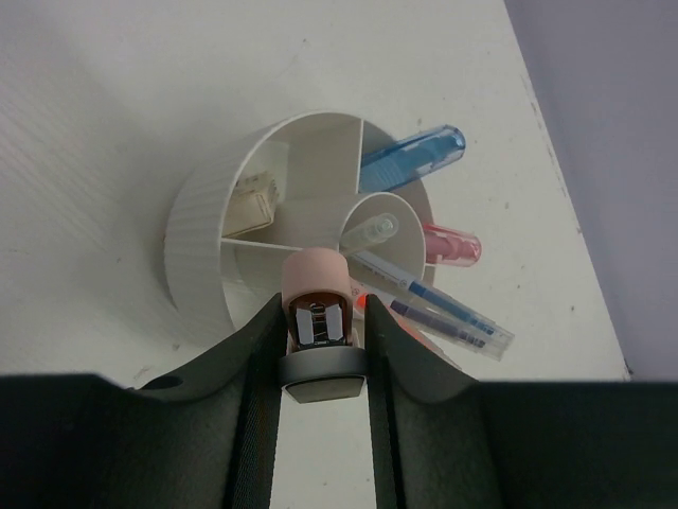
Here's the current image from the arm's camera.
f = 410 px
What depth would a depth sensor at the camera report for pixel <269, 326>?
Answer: Somewhere near 4.5 inches.
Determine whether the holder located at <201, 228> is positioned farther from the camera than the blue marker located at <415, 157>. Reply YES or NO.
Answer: NO
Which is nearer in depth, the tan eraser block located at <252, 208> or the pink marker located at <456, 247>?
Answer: The tan eraser block is in front.
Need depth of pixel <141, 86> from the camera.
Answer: Estimated at 9.2 inches.
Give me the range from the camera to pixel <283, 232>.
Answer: It's about 7.9 inches away.
